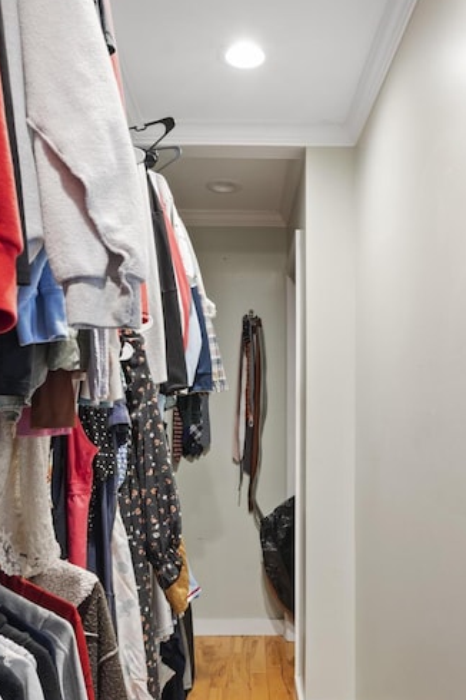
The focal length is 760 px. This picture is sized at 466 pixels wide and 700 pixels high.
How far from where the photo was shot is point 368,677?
2599 millimetres

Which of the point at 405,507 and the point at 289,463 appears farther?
the point at 289,463

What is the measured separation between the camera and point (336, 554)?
9.73ft

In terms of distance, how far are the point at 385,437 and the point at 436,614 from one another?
2.49ft

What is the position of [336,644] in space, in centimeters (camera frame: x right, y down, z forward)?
(42, 118, 294)

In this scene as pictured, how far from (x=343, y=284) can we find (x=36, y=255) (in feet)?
7.84

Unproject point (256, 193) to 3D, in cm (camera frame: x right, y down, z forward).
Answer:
(12, -78, 400)

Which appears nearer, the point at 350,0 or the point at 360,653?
the point at 350,0

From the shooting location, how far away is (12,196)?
651 mm

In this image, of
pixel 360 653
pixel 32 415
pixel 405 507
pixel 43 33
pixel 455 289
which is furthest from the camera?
pixel 360 653

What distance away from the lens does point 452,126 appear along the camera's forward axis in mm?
1685

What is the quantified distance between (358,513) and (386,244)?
3.50 feet

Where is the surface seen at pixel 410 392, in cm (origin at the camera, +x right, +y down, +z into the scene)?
(47, 12, 201)

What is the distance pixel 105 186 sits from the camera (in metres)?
0.75

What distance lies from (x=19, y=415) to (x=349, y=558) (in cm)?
203

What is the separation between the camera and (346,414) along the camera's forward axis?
303 centimetres

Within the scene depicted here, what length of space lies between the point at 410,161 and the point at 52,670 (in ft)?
5.12

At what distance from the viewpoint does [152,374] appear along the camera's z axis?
6.35ft

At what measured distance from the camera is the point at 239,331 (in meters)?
4.44

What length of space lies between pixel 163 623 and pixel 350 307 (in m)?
1.47

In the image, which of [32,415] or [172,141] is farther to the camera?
[172,141]

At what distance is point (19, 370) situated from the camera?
39.1 inches

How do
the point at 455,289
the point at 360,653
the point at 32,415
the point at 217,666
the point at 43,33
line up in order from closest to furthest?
the point at 43,33, the point at 32,415, the point at 455,289, the point at 360,653, the point at 217,666
